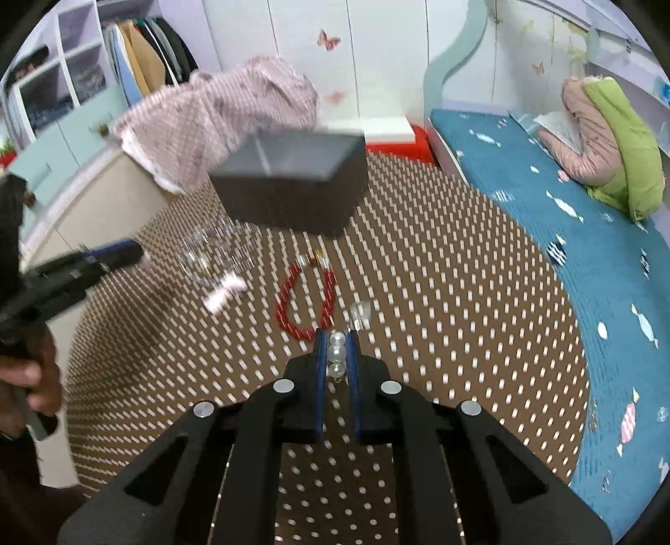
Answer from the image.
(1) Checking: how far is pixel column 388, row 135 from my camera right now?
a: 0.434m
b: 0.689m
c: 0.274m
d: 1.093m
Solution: d
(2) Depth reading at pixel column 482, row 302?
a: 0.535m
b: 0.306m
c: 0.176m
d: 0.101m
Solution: c
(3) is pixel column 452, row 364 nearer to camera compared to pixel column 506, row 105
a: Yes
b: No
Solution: a
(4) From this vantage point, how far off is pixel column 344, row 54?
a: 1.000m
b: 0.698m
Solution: a
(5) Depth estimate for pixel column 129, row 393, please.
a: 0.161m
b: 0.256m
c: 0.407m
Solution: a
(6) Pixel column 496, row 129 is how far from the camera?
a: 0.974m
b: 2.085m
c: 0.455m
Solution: a
